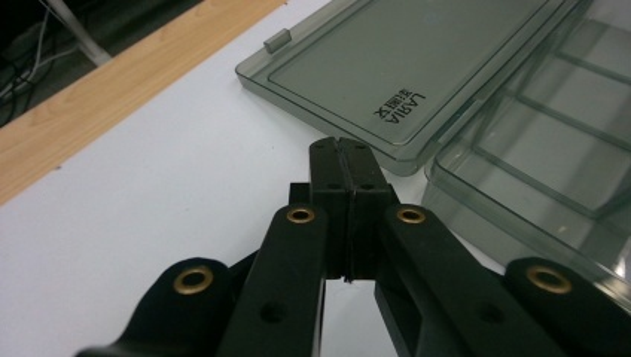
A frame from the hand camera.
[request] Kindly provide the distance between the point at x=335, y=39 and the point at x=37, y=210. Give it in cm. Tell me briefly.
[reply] Around 21.3 cm.
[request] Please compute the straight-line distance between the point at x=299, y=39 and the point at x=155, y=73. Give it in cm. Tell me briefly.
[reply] approx 12.3 cm
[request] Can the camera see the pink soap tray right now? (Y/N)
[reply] N
